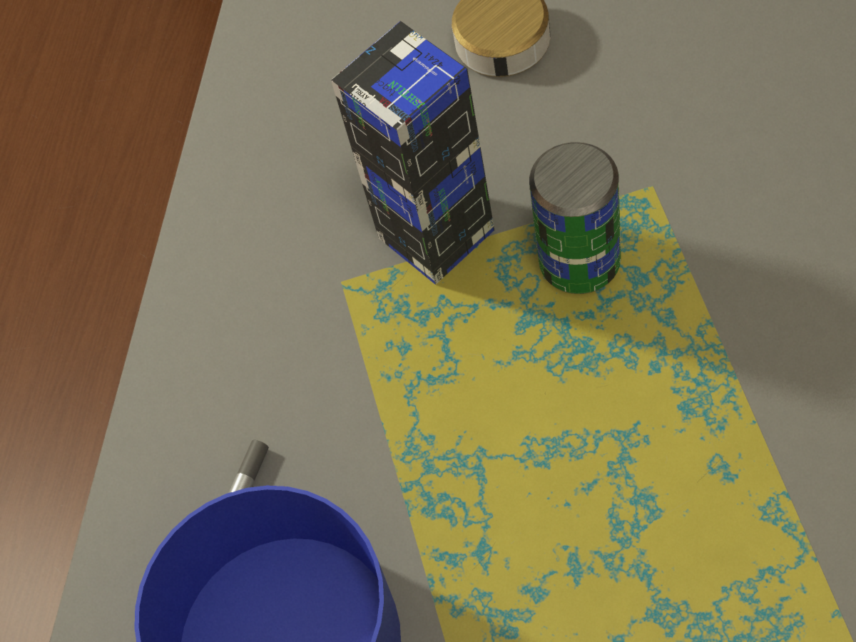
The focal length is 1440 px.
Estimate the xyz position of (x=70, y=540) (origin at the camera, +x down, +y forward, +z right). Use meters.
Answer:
(0.318, 2.089, -0.518)

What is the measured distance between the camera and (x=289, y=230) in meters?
1.220

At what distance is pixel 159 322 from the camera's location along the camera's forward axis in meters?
1.193

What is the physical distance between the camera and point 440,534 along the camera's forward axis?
1.071m

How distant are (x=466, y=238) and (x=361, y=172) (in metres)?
0.109

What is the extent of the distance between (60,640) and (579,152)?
0.529 m

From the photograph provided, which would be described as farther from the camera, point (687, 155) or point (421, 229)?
point (687, 155)

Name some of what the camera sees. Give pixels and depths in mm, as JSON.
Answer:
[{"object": "can", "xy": [501, 35], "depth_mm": 1247}]

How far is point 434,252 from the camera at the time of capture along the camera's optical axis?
3.736ft

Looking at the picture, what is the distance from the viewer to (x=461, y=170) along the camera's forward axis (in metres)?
1.091

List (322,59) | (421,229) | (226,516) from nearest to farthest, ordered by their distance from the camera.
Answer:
(226,516) → (421,229) → (322,59)

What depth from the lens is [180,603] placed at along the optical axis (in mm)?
1046

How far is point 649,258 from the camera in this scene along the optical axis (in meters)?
1.161

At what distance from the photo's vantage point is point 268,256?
1210mm

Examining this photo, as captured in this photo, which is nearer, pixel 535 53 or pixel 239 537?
pixel 239 537

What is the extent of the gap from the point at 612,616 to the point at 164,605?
317mm

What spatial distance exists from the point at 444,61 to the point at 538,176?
0.379 feet

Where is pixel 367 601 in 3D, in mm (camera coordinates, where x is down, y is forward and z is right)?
(204, 1049, -44)
